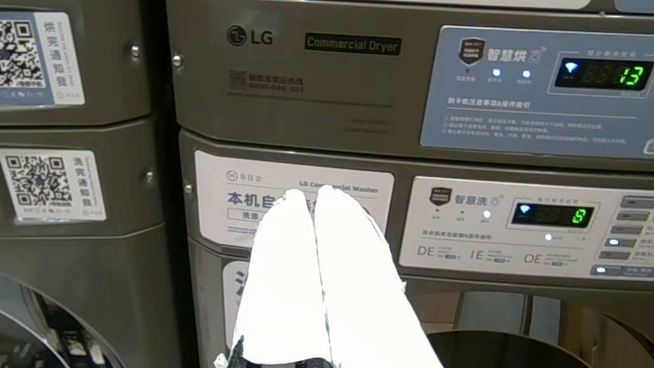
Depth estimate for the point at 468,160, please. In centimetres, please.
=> 52.2
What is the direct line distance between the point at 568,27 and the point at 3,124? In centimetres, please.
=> 50.5
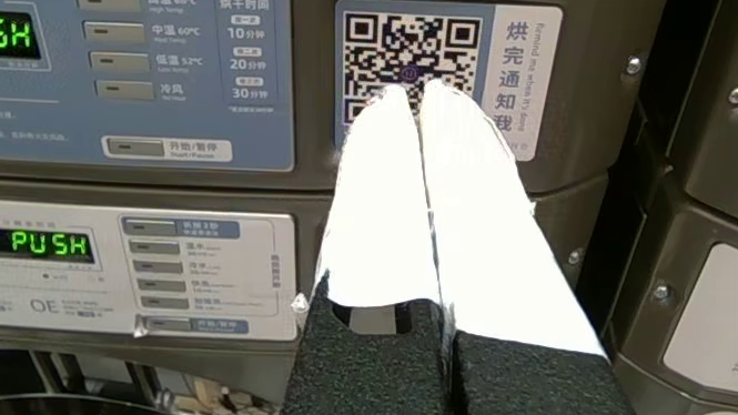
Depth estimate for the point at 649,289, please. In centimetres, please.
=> 43.6
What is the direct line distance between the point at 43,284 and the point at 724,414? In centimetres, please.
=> 41.9
